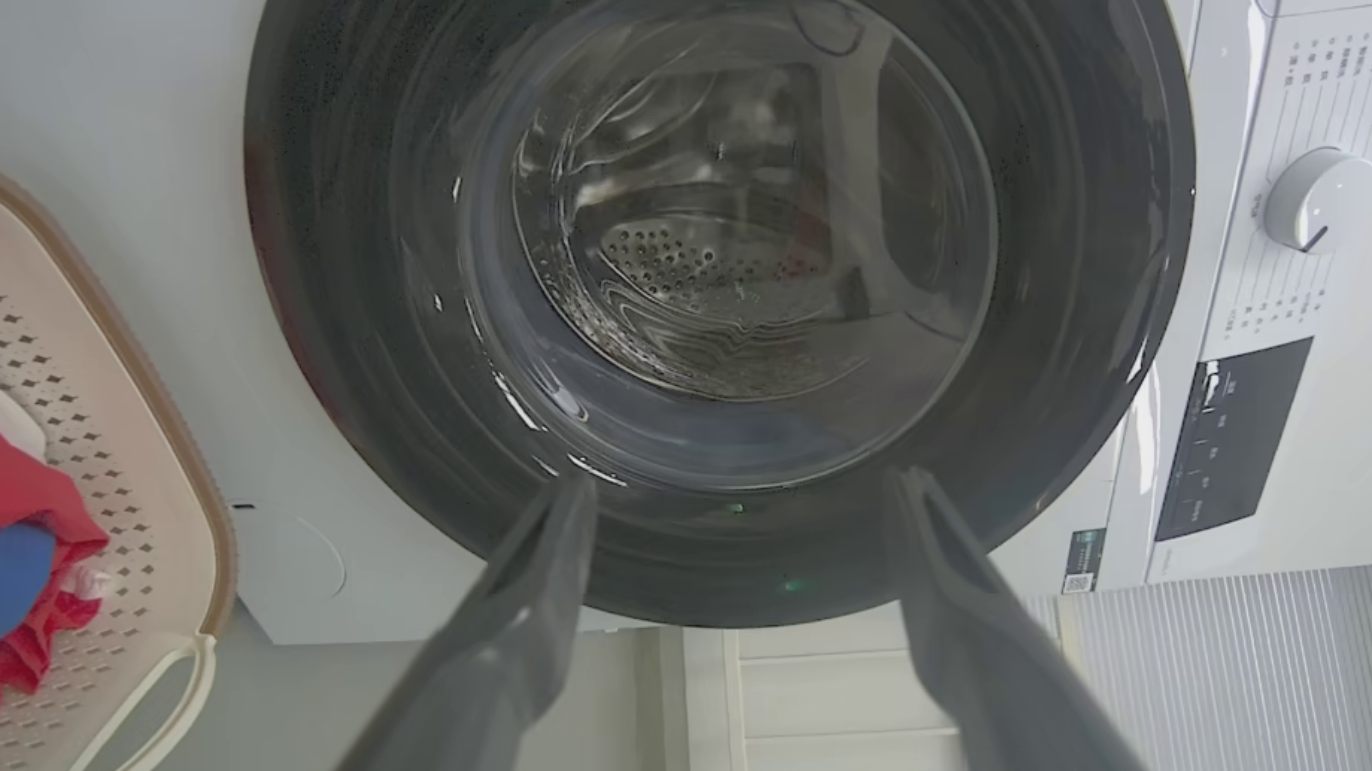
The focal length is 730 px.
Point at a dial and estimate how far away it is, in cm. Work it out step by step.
Position in the image: (1317, 202)
Edges: (1294, 246), (1342, 150)
Size in the image = sqrt((1342 - 1294)^2 + (246 - 150)^2) = 107 px
True size: about 5.7 cm
Distance from the camera = focal length * true size / size in the image = 730 * 5.7 / 107 = 38.9 cm
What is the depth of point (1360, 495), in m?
0.57
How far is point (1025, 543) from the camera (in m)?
0.55
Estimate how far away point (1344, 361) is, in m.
0.49
